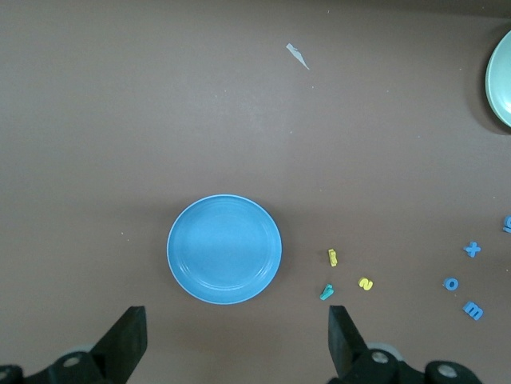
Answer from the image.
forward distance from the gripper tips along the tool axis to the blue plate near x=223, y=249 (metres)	0.391
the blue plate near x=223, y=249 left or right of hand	left
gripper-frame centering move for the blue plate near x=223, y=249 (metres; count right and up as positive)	(-0.052, -0.069)
